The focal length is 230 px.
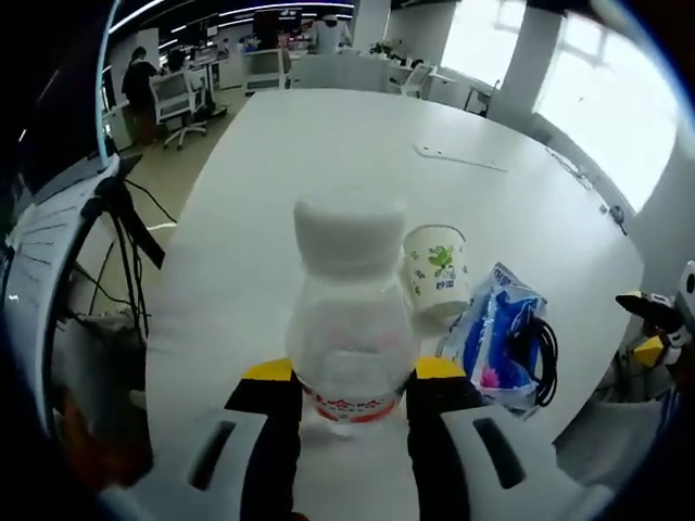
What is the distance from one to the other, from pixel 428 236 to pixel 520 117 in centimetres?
194.9

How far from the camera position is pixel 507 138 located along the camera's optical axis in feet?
2.532

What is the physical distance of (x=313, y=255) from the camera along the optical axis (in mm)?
58

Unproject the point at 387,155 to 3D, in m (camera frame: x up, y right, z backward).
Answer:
(0.203, 0.065, -0.418)

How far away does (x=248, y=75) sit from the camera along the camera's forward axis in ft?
5.400

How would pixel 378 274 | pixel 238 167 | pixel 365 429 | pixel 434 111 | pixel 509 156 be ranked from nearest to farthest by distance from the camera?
pixel 378 274 → pixel 365 429 → pixel 238 167 → pixel 509 156 → pixel 434 111

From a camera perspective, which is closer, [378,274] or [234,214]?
[378,274]

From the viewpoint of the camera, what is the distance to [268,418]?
5.9cm

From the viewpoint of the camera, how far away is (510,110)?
1186 mm

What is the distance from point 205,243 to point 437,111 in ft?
3.055

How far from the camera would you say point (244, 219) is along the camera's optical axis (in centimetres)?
27.4

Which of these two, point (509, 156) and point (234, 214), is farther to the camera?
point (509, 156)

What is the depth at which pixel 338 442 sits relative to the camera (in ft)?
0.479

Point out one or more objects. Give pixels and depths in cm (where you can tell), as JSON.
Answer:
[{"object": "black coiled cable", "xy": [540, 353]}, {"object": "big white table", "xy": [327, 163], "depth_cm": 37.3}, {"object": "clear plastic water bottle", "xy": [350, 327]}, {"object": "blue packet", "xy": [494, 337], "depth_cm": 19.7}, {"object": "flat white sheet", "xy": [460, 157], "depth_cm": 48.0}, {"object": "black tripod", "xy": [137, 219]}]

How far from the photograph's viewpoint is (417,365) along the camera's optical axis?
0.290ft

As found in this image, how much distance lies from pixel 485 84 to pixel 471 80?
319 mm

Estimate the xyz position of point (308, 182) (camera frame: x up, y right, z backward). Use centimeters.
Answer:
(11.6, -6.9, -33.3)
